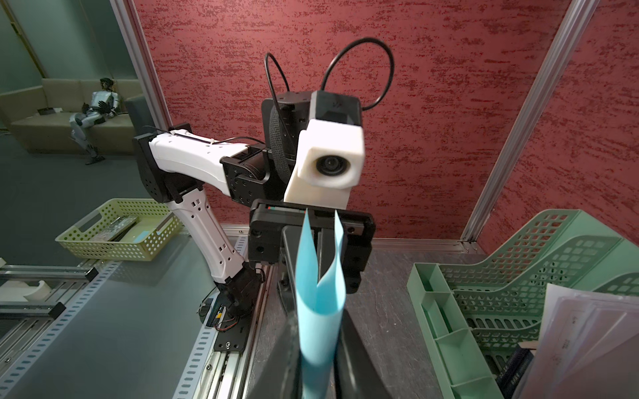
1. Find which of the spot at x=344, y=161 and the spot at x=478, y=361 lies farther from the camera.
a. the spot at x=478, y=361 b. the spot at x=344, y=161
a.
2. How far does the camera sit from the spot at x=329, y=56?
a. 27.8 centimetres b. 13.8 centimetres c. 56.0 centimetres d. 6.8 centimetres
c.
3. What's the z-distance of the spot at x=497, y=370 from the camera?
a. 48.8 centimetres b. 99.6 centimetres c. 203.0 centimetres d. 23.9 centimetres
a.
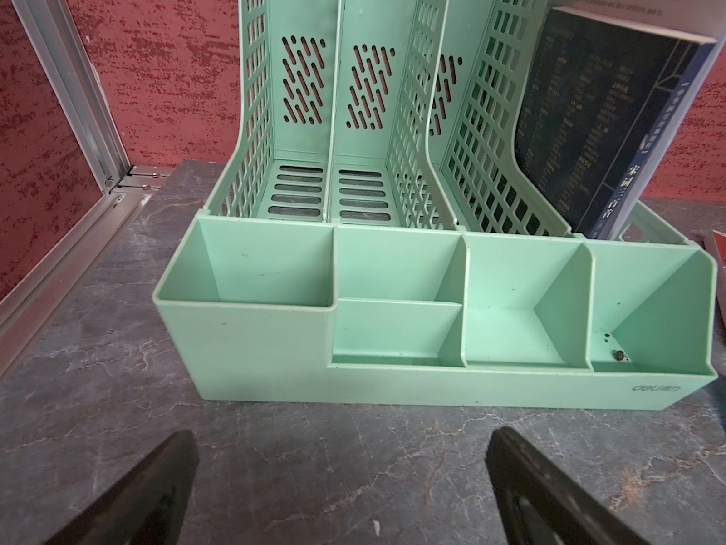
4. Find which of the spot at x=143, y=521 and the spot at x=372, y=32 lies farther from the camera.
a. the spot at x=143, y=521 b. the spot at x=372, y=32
b.
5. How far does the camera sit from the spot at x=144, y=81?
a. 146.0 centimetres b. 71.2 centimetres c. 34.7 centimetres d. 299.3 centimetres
c.
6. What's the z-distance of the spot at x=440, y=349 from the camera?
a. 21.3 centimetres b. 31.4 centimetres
a.
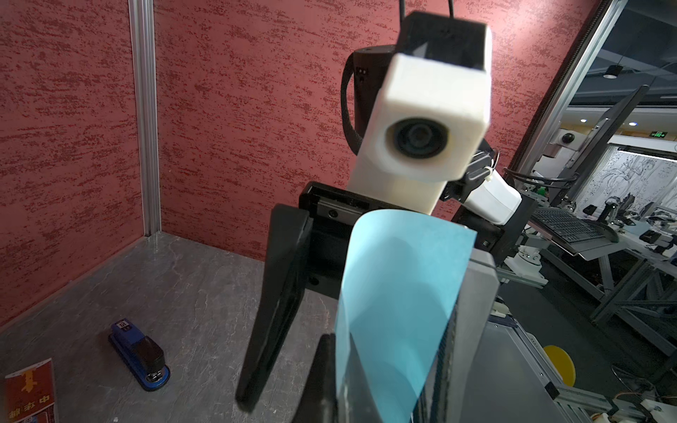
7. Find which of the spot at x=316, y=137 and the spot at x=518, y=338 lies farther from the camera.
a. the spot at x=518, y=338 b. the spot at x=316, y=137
a.
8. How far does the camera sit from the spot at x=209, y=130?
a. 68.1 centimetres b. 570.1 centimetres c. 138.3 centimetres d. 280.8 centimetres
a.
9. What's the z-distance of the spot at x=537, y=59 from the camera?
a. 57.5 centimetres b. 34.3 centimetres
a.
